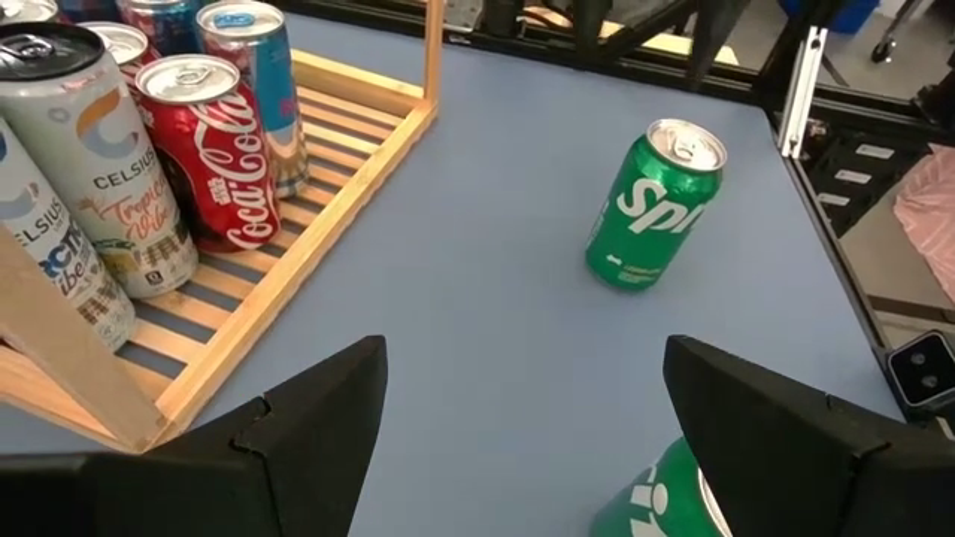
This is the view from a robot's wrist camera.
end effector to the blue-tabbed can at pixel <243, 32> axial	9.4 inches
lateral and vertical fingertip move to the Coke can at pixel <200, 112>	left by 6.7 inches, up by 1.9 inches
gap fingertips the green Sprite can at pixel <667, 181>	9.5 inches
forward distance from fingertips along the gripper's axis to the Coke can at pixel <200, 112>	7.5 inches
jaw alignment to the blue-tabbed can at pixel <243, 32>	left by 6.4 inches, up by 3.8 inches
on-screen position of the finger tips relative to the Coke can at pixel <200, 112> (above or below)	below
